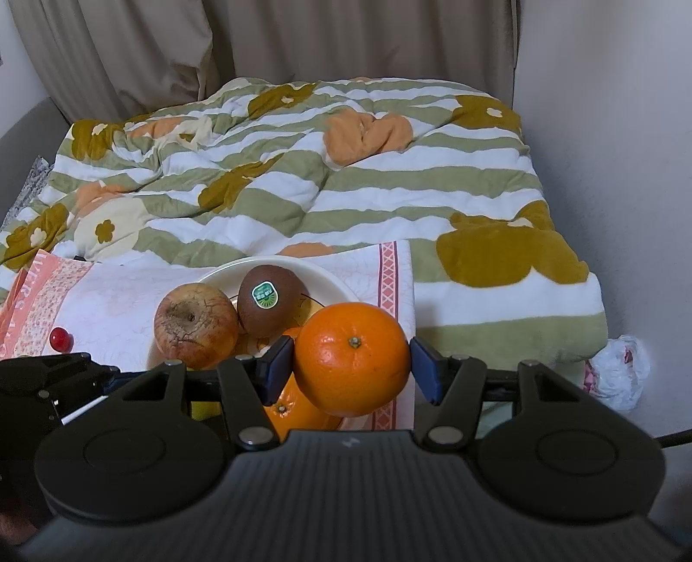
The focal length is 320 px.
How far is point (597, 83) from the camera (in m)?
0.464
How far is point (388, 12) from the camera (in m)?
0.893
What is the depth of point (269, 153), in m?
0.761
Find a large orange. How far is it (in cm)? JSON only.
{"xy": [351, 359], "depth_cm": 11.9}
